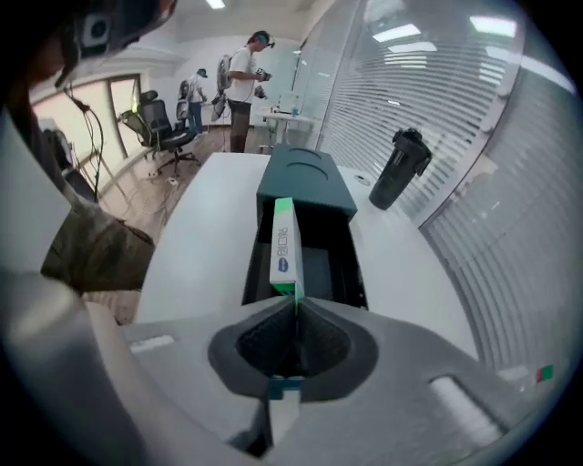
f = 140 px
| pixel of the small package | (282, 238) |
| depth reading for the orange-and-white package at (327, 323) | not found |
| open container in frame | yes |
